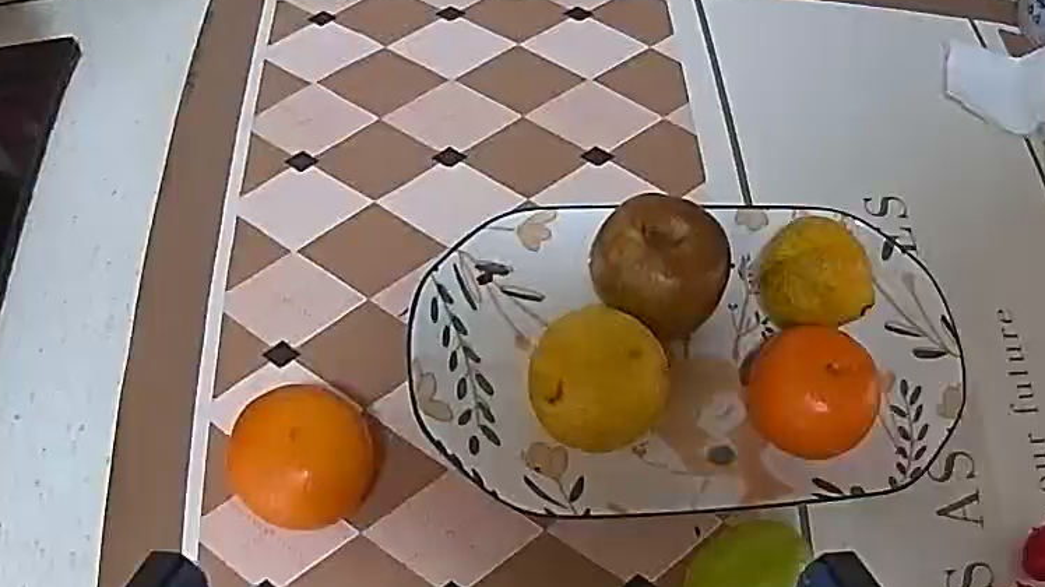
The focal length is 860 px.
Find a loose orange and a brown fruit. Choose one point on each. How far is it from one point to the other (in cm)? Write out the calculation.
Loose orange: pixel (298, 456), depth ≈ 34.8 cm
Brown fruit: pixel (662, 267), depth ≈ 37.4 cm
Gap across the image ≈ 17.5 cm
Depth gap = 37.4 − 34.8 = 2.6 cm
Distance = √(gap across the image² + depth gap²) = √(17.5² + 2.6²) = 17.7 cm
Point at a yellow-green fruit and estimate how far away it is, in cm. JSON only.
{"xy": [813, 271], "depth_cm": 38.2}
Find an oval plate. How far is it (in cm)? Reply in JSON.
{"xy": [925, 450], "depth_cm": 37.4}
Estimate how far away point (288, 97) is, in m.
0.498
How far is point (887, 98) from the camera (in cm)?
51.4
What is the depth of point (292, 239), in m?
0.451
